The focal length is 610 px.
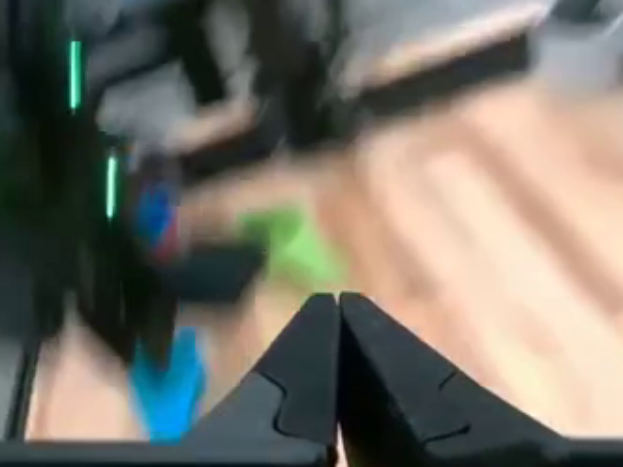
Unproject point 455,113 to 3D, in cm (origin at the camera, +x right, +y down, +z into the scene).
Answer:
(17.5, -14.8, 74.6)

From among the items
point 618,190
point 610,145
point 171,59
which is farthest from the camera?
point 171,59

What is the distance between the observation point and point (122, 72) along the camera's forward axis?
1096mm

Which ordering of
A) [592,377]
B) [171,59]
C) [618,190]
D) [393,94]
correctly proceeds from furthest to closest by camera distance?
[171,59], [393,94], [618,190], [592,377]

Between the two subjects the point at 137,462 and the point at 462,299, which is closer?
the point at 137,462

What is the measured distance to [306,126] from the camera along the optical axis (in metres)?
0.751

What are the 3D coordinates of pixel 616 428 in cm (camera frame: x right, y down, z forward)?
(20.4, 13.1, 41.8)

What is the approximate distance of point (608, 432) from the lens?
16.44 inches

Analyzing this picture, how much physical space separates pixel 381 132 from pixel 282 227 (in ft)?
0.701

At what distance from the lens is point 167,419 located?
18.64 inches

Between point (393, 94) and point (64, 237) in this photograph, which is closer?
point (64, 237)

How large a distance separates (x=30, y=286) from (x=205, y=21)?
0.914 meters

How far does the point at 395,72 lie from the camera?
82.3cm

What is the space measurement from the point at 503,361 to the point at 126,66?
883 mm

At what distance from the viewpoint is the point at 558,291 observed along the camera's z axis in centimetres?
51.3

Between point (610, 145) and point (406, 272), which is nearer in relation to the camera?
point (406, 272)

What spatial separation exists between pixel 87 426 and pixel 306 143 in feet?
1.356

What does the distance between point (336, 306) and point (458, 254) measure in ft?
1.614

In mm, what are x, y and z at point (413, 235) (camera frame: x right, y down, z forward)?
(100, 1, 604)

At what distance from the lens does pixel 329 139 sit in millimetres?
748

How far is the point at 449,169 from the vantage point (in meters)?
0.667

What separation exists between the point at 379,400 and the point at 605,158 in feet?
2.046

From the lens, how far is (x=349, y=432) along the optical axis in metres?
0.088
